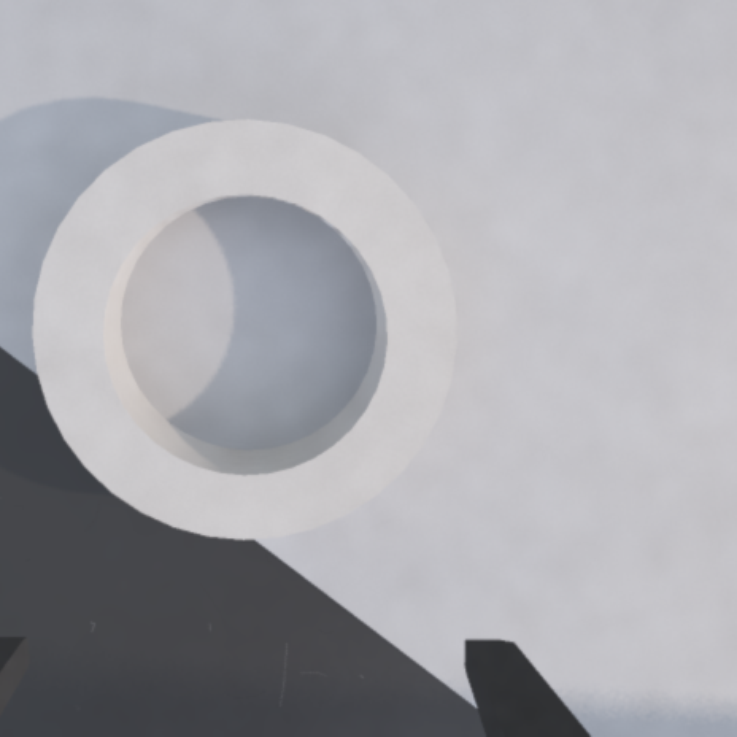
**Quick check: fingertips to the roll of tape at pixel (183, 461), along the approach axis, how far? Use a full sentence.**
The axial distance from the jaws to the roll of tape is 9.7 cm.

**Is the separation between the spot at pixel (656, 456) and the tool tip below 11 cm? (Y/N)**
N

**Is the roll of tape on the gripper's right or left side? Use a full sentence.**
From the hand's current position, the roll of tape is to the left.

